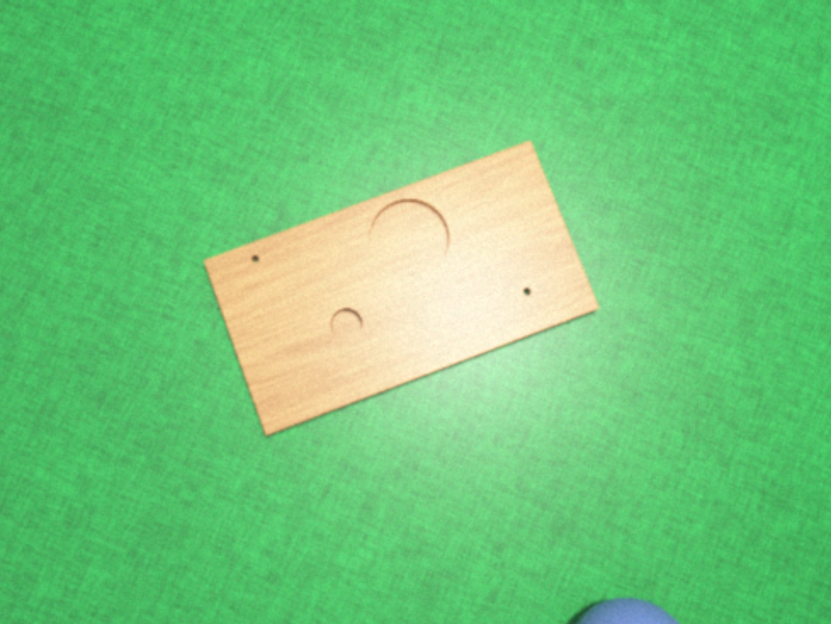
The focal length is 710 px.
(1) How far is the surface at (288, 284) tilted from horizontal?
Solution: 0 degrees
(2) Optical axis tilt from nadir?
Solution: 7 degrees
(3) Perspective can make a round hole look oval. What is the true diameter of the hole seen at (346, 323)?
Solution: 18 mm
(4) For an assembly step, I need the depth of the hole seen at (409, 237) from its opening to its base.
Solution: 7 mm
